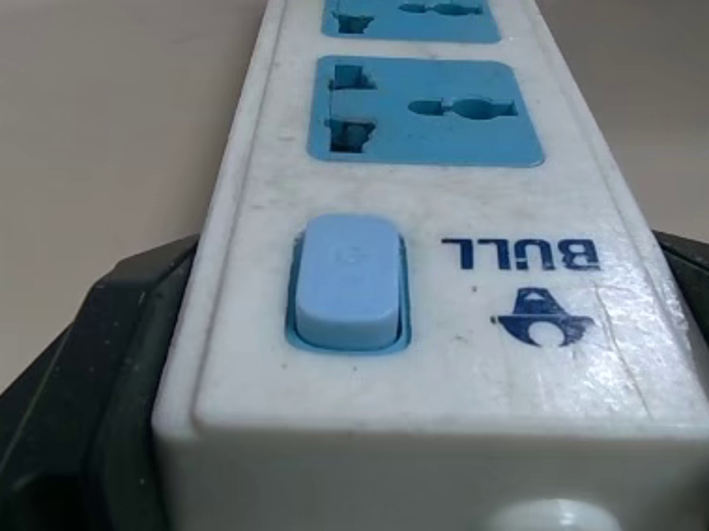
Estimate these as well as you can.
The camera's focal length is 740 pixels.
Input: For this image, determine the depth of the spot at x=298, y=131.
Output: Approx. 4.2 inches
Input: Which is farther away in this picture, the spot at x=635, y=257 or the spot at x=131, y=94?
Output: The spot at x=131, y=94
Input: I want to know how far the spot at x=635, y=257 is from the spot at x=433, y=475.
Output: Approx. 1.4 inches
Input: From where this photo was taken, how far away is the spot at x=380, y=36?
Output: Approx. 5.3 inches
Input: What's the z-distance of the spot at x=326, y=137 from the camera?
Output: Approx. 4.1 inches
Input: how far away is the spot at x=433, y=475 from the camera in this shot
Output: Approx. 2.8 inches
